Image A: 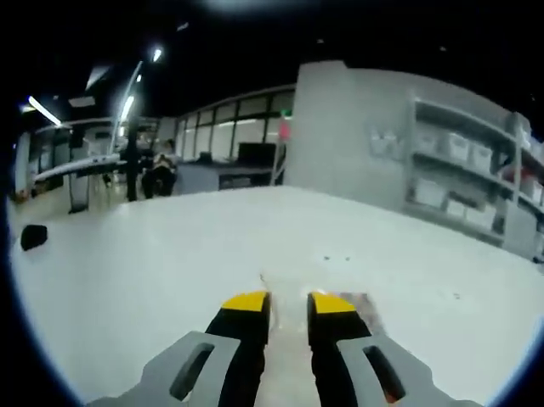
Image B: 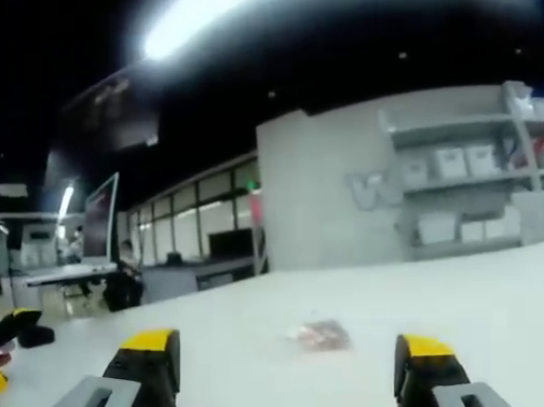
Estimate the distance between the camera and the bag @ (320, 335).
27.0 centimetres, roughly.

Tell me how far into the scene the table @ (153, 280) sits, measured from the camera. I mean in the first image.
15.7 centimetres, roughly.

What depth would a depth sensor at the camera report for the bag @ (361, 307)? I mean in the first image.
Depth: 13.6 centimetres.

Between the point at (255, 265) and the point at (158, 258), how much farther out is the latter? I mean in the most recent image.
Depth difference is 216.0 centimetres.

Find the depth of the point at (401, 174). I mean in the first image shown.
Its depth is about 96.8 centimetres.

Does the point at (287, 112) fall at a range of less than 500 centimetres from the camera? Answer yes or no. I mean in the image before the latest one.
yes

